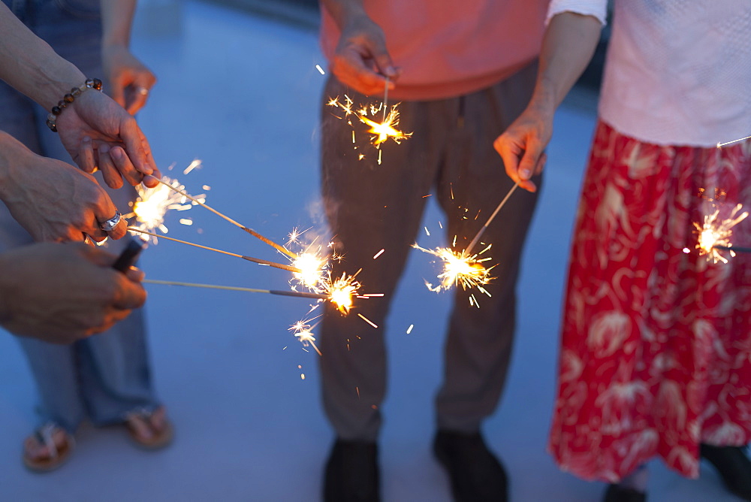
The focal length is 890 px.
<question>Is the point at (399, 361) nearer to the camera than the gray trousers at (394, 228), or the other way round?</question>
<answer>the gray trousers at (394, 228)</answer>
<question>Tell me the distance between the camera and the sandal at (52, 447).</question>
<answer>approx. 6.9 feet</answer>
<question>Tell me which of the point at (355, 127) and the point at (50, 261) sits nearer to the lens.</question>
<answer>the point at (50, 261)</answer>
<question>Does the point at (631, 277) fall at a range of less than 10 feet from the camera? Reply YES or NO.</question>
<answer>YES</answer>
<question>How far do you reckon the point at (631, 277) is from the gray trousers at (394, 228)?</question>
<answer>approx. 1.6 feet</answer>
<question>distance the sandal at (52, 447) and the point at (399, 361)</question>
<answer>approx. 2.9 feet</answer>
